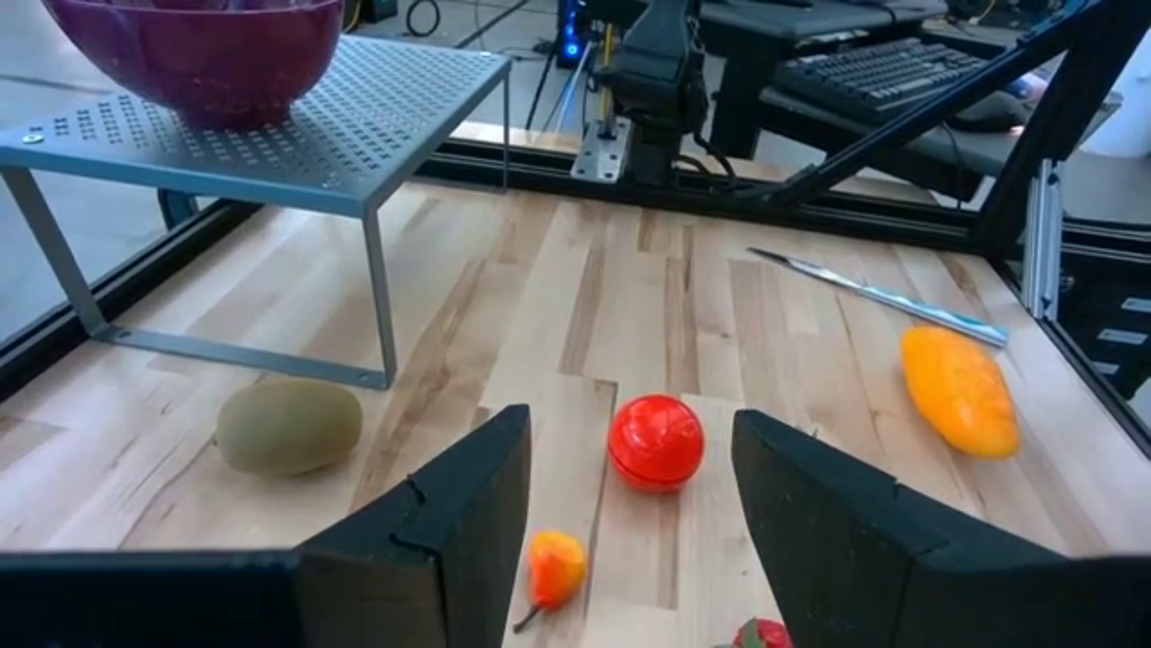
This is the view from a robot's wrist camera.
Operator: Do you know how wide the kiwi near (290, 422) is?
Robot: Something like 4.9 centimetres.
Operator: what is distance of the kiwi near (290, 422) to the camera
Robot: Somewhere near 29.7 centimetres.
